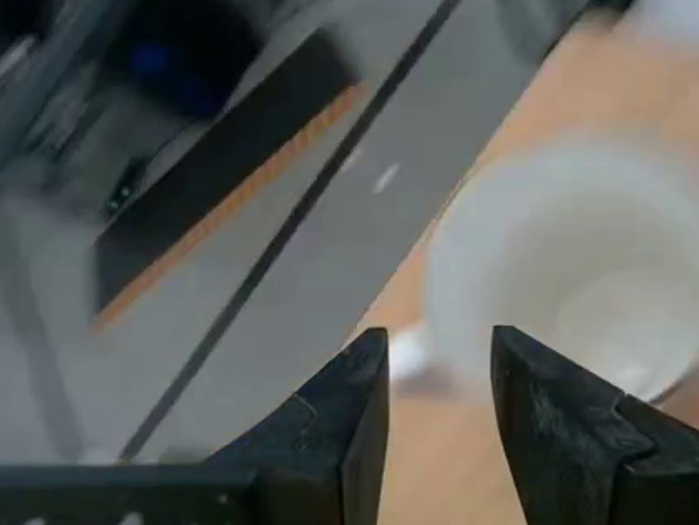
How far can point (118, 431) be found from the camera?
1914mm

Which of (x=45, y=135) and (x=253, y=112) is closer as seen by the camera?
(x=253, y=112)

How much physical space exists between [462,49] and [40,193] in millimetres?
1968

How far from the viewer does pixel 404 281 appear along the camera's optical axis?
322mm

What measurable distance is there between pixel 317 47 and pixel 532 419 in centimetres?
222.6

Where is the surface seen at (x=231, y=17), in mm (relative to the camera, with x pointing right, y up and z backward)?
(-497, 1045, -2332)

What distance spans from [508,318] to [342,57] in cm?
193.2

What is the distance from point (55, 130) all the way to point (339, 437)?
2.903 meters

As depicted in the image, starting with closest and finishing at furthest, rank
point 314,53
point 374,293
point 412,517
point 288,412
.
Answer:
point 288,412 → point 412,517 → point 374,293 → point 314,53

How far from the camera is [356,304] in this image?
5.073 feet

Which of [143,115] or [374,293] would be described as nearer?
[374,293]

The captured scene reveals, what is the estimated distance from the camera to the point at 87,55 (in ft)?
7.388

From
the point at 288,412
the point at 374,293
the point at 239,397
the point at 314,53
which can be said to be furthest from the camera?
the point at 314,53

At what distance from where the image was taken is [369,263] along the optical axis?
5.169 feet

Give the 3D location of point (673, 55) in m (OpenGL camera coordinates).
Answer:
(0.173, 0.110, -0.269)

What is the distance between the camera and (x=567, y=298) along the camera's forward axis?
0.262 metres

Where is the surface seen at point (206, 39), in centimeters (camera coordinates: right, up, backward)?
(-58.8, 93.1, -228.9)

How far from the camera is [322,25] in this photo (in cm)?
218.7

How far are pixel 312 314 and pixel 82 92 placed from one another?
67.44 inches

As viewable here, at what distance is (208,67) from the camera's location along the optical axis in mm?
2328

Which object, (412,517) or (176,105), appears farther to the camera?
(176,105)

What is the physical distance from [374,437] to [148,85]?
94.39 inches

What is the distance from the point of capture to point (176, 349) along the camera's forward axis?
1906mm
